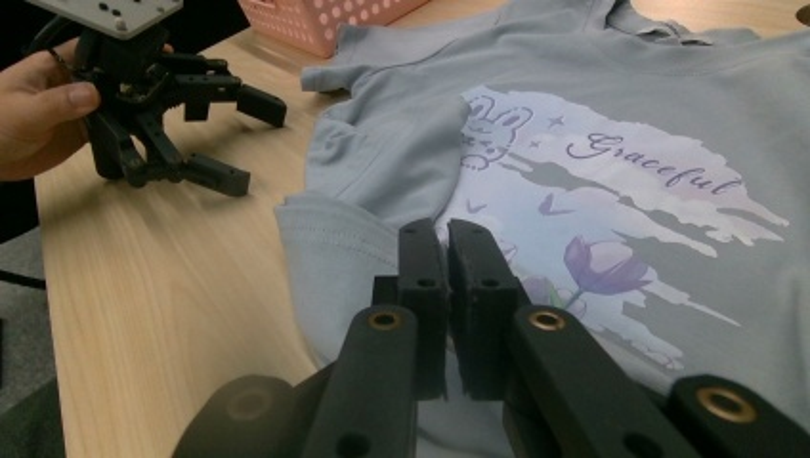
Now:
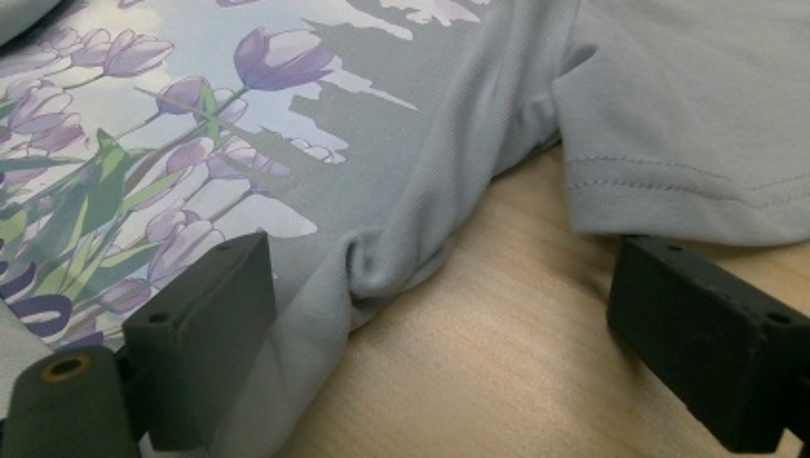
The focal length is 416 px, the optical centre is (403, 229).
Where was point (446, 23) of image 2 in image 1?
[748, 243]
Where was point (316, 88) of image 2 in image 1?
[640, 296]
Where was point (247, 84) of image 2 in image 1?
[581, 287]
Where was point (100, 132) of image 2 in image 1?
hidden
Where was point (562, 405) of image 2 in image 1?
out of view
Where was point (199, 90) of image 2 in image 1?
[545, 288]
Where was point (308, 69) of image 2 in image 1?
[629, 278]
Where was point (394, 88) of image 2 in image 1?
[712, 303]
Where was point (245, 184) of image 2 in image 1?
hidden
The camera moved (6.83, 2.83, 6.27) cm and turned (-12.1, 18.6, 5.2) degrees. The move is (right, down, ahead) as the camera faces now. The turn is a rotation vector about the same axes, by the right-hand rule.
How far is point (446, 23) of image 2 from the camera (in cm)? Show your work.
Same point in image 1: (748, 243)
Lens distortion: small
Without the rotation = (748, 243) rotated by (12.1, -18.6, -5.2) degrees = (564, 138)
Shift in x = 564 - 446 = 118 px
Pixels from centre = 564 - 403 = 161 px
Depth = (focal length * move right - pixels from centre * move ahead) / shift = (416 * 6.83 - 161 * 6.27) / 118 = (2841.28 - 1009.47) / 118 = 1831.81 / 118 = 15.5 cm
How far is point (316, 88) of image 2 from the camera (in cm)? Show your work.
Same point in image 1: (640, 296)
Lens distortion: small
Without the rotation = (640, 296) rotated by (12.1, -18.6, -5.2) degrees = (484, 191)
Shift in x = 484 - 316 = 168 px
Pixels from centre = 484 - 403 = 81 px
Depth = (focal length * move right - pixels from centre * move ahead) / shift = (416 * 6.83 - 81 * 6.27) / 168 = (2841.28 - 507.87) / 168 = 2333.41 / 168 = 13.9 cm
